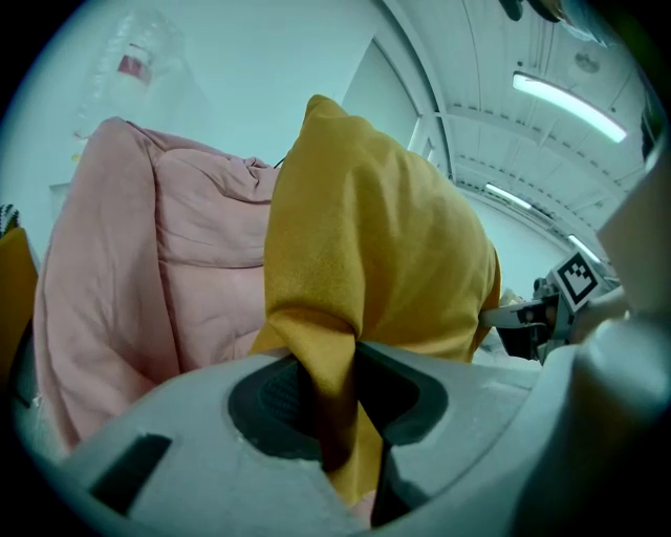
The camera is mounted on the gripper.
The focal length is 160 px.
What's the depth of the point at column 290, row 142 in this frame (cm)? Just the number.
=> 82.5
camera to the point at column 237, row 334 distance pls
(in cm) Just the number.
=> 27.1
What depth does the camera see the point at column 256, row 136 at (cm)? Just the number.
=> 67.8
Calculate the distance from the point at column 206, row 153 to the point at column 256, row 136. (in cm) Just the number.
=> 71.1
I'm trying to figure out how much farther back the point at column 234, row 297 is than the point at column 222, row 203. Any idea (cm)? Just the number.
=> 3.8
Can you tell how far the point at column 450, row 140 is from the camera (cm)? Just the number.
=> 218.1
